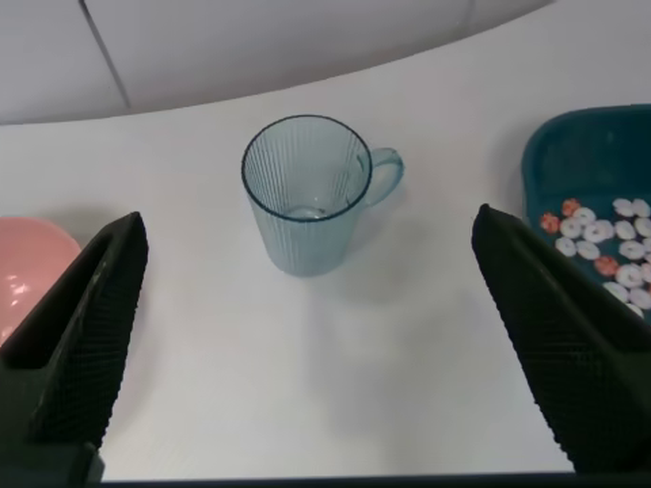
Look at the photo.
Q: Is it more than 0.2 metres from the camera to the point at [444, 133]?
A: yes
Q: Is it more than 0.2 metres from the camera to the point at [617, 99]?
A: yes
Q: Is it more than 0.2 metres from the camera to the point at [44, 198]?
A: yes
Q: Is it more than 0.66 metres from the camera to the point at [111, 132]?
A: no
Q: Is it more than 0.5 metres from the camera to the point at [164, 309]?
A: no
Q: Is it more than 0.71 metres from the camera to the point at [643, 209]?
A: no
